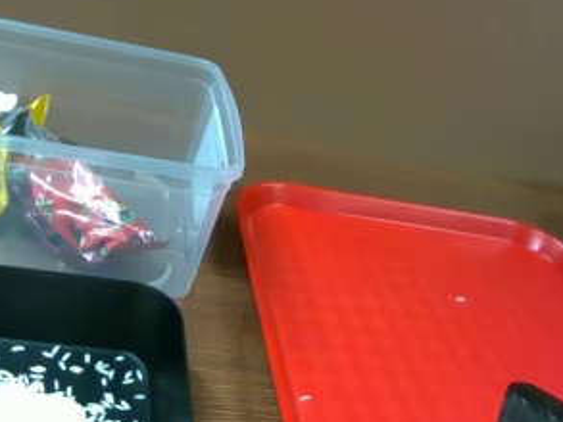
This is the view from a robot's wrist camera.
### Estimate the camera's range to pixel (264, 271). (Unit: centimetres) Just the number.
42.7

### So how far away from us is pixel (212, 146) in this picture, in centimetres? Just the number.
40.6

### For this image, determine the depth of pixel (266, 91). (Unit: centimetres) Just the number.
61.1

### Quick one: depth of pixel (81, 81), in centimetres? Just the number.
45.1

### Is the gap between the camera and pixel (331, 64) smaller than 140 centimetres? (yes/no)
Yes.

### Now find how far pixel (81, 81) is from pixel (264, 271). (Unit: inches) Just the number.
7.7

